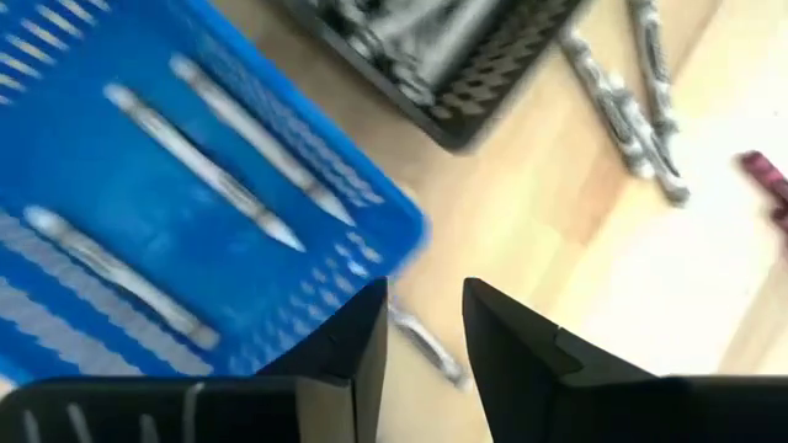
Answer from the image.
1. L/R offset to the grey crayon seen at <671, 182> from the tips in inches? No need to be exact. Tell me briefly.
From here, 5 inches to the right.
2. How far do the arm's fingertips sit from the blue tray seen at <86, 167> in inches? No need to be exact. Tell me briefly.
Estimated at 5 inches.
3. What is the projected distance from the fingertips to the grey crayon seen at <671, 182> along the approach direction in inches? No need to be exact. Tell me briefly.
4 inches from the fingertips.
